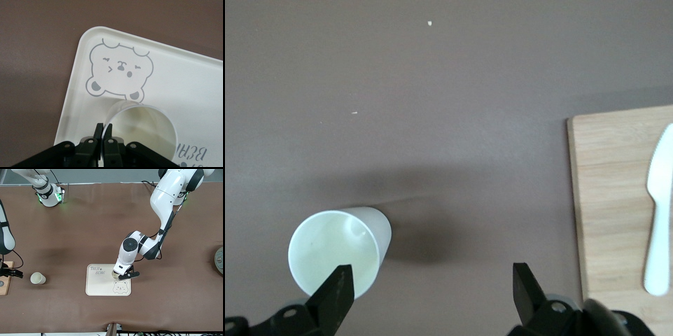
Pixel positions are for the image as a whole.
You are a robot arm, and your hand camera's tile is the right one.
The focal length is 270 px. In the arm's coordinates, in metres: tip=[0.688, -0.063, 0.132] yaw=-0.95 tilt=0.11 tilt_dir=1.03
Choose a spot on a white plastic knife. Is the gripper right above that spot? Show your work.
White plastic knife: pixel (659, 210)
Going straight down, the gripper lands at: (445, 222)
Error right in the image ~ 0.218 m
Error up in the image ~ 0.011 m
Image right, in the arm's axes = (cos(yaw), sin(yaw)) = (cos(-0.95), sin(-0.95)) = (0.582, -0.813)
Image up, in the arm's axes = (-sin(yaw), cos(yaw)) = (0.813, 0.582)
Move = error right * image right + error up * image up = 0.218 * (0.582, -0.813) + 0.011 * (0.813, 0.582) = (0.136, -0.171) m
Target = tip + move = (0.688, -0.063) + (0.136, -0.171) = (0.824, -0.234) m
Length of the move = sqrt(0.136**2 + (-0.171)**2) = 0.218 m
Lined up (within 0.02 m)? 0.218 >= 0.02, so no
